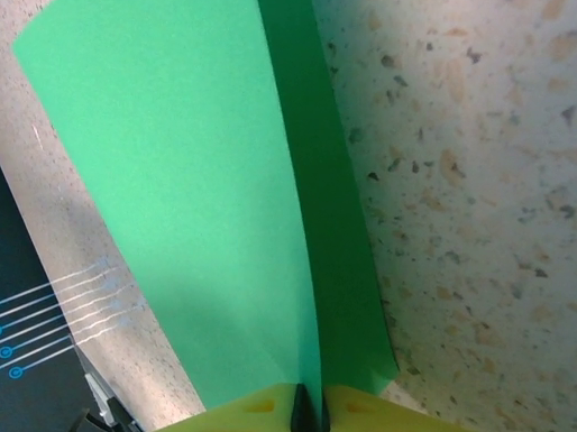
Depth difference? the sheet at (189, 192) vs. pixel (476, 411).
A: 3.3 cm
B: 2.1 cm
Answer: A
Checking: how far is the sheet at (189, 192) from pixel (99, 292)?
A: 27.6 cm
B: 52.4 cm
Answer: A
If you stretched a string from pixel (71, 235) straight to pixel (243, 91), how long would it be?
A: 63.4 cm
B: 32.3 cm
Answer: B
Say how far pixel (85, 109) is from pixel (476, 411).
A: 9.1 cm
B: 13.8 cm
Answer: B
Out of pixel (239, 81) and pixel (85, 109), which is closer in?
A: pixel (85, 109)
B: pixel (239, 81)
Answer: B
Tell me how far into the scene pixel (536, 314) sits, measured from the camera.
A: 13.4 cm
B: 27.9 cm
C: 6.5 cm
Answer: C
Check whether the distance from the camera to pixel (99, 292) is below 54 cm.
A: No
B: Yes
Answer: B
